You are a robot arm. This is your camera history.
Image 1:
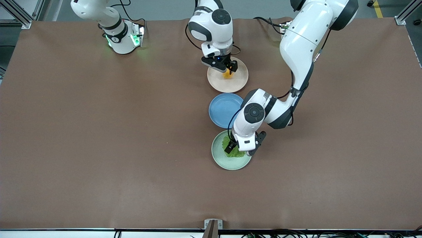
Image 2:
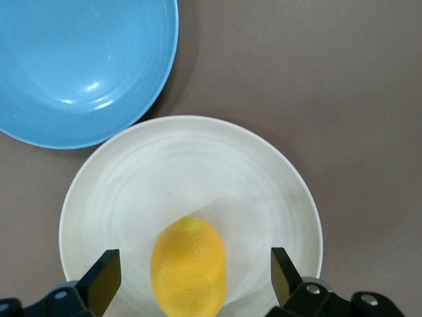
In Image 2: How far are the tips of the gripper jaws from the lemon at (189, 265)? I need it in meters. 0.029 m
